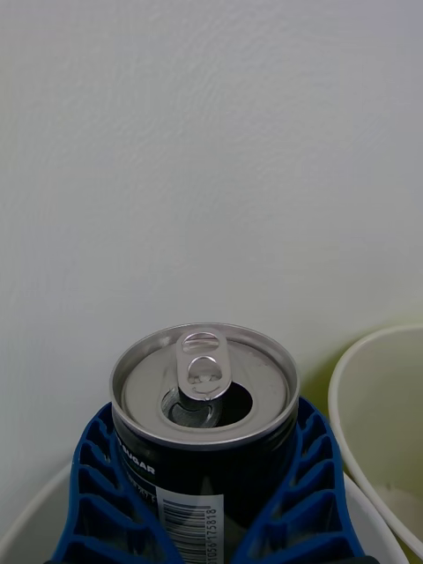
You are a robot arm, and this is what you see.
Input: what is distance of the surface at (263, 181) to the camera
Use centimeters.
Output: 19.8 centimeters
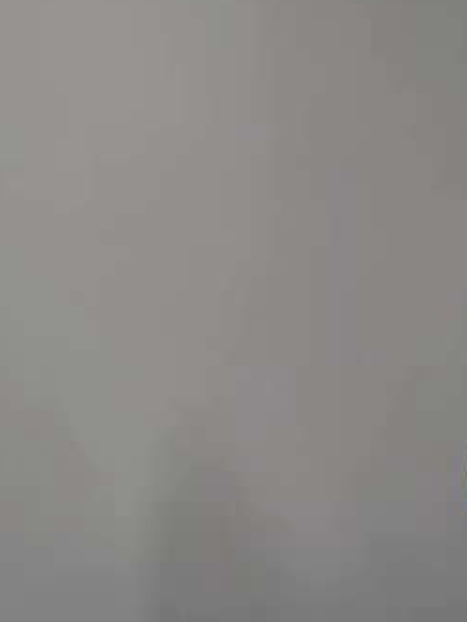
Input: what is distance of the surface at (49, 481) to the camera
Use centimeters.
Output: 19.4 centimeters
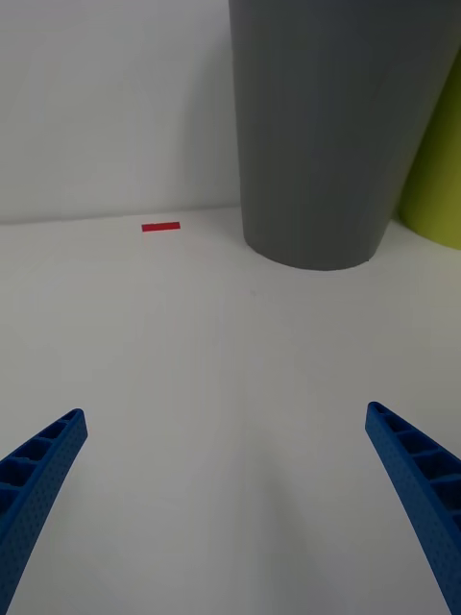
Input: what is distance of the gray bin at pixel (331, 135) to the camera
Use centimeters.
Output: 29.9 centimeters
